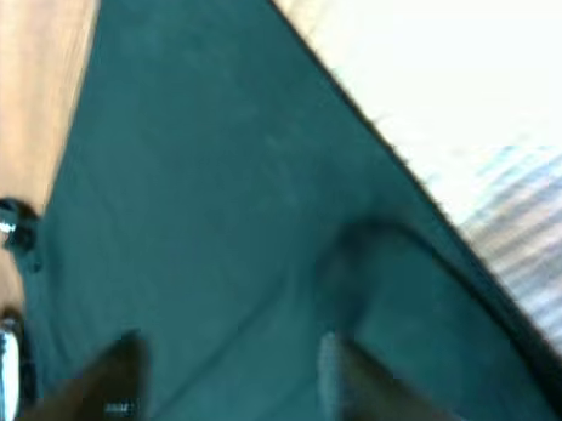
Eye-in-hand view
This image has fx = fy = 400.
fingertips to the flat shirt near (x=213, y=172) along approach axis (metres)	0.135
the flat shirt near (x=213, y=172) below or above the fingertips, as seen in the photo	above
